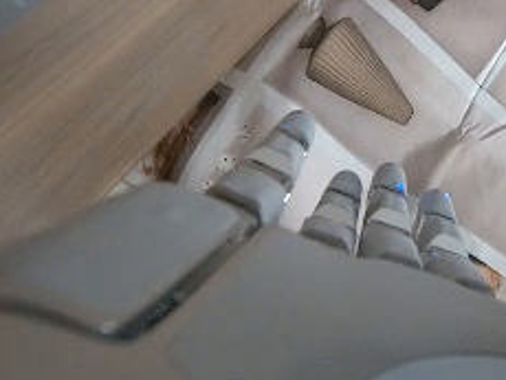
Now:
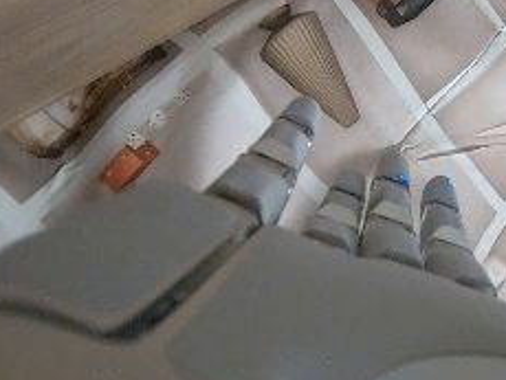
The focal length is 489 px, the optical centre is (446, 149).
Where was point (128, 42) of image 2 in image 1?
[184, 95]
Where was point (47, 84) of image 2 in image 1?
[121, 154]
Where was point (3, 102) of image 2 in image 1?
[86, 183]
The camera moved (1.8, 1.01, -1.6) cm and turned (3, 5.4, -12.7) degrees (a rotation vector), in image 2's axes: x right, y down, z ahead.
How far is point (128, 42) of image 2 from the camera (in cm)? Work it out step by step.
Match in image 1: (184, 95)
Lens distortion: small, but non-square pixels can throw off triangulation
Depth ≈ 40.5 cm
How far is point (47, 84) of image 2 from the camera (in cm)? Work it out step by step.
Match in image 1: (121, 154)
Lens distortion: small, but non-square pixels can throw off triangulation
Depth ≈ 37.2 cm
